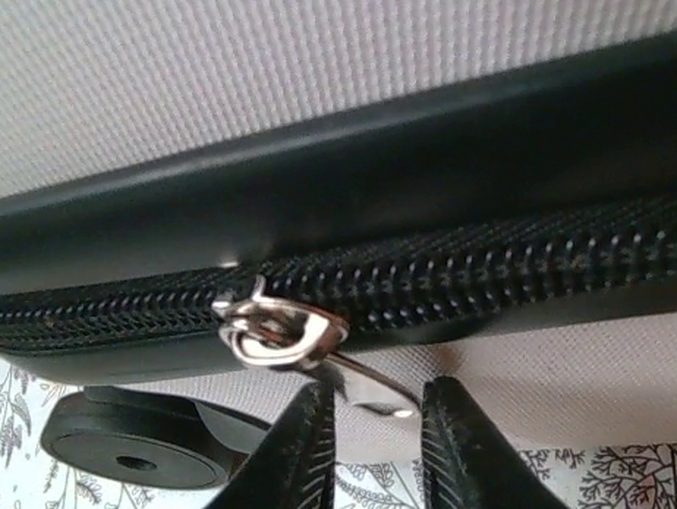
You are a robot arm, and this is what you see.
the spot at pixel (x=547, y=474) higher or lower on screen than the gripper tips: Lower.
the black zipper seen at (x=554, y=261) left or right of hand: Right.
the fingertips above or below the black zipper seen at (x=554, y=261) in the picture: Below.
